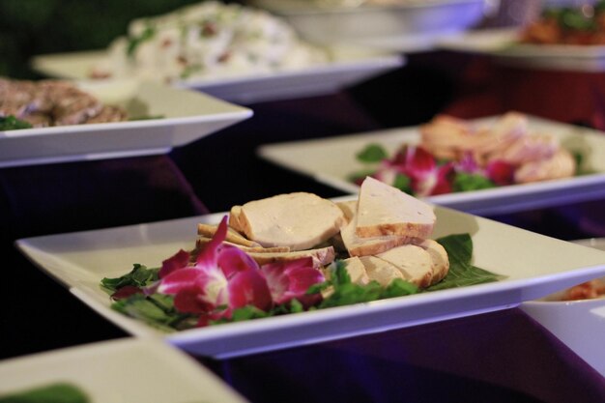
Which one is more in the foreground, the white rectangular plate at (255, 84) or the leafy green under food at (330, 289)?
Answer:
the leafy green under food
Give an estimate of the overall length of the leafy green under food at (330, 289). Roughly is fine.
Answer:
233 millimetres
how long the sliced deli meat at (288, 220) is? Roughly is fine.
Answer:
76 millimetres
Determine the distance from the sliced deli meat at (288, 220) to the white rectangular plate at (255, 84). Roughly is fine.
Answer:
474 millimetres
